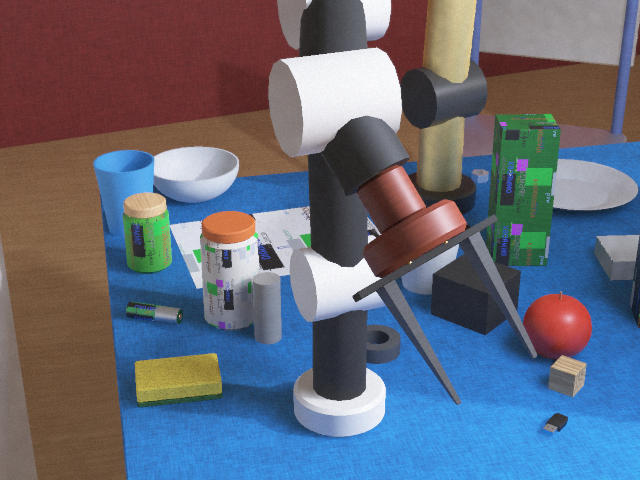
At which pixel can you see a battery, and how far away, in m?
(154, 313), 1.347 m

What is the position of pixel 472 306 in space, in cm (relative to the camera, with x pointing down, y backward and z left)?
(8.3, -132.2, -19.0)

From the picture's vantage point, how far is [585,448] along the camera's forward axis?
1.12 meters

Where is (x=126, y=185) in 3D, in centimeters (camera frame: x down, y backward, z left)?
(-7.9, -153.4, 27.9)

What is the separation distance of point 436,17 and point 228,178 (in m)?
0.41

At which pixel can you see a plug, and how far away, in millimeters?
(555, 424), 1147 millimeters

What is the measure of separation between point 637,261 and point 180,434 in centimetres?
62.2

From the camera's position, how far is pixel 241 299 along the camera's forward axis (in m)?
1.32

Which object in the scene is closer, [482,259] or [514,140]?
[482,259]

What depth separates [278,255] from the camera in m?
1.52

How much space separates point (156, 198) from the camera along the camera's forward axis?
57.48 inches

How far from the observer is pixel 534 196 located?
4.741 ft

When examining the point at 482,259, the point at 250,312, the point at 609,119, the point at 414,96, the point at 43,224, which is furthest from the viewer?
the point at 609,119

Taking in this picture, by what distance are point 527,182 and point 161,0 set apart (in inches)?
107.44

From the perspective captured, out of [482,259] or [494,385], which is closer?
[482,259]

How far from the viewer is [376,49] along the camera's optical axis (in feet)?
2.79

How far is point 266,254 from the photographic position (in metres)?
1.53

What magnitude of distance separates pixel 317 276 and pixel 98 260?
2118 mm

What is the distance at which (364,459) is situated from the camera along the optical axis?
1.11 metres
